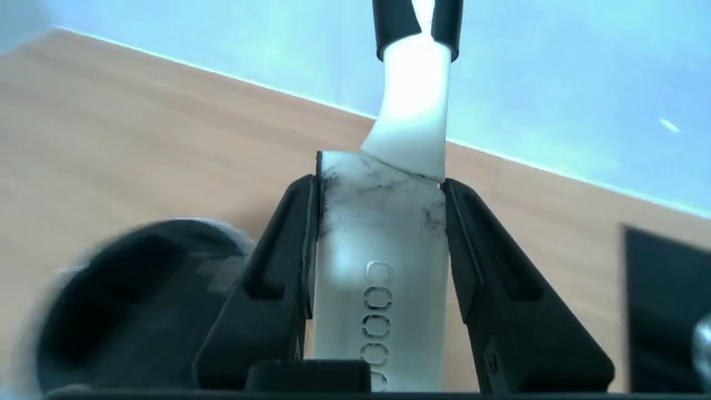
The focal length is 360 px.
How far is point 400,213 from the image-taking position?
113mm

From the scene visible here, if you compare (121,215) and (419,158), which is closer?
(419,158)

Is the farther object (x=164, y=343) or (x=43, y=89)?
(x=43, y=89)

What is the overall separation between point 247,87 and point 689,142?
81.2 centimetres

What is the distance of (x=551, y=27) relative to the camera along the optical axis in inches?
19.67

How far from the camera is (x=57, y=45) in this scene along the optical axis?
36.25 inches

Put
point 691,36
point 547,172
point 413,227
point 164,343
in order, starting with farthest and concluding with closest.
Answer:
1. point 547,172
2. point 691,36
3. point 164,343
4. point 413,227

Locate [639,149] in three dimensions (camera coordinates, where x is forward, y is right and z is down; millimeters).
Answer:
(560, 443, -77)

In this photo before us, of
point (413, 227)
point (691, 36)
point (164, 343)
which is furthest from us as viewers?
point (691, 36)

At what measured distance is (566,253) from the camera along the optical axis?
0.561 metres

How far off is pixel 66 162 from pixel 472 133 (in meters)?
0.751

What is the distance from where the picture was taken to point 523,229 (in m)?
0.591

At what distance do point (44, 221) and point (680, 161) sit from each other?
0.987 meters

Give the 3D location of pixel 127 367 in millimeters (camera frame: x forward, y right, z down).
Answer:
(237, -148, 110)

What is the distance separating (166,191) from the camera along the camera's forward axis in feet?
2.039

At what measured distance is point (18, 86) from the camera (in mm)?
856

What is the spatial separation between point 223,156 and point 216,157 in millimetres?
14

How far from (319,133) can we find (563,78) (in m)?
0.439

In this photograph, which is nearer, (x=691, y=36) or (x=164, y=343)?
(x=164, y=343)

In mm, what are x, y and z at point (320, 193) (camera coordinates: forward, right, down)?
(115, -10, -2)

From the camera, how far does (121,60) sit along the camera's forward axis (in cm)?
92.7

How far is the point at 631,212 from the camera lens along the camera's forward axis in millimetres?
622

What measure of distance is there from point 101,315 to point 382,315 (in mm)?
243
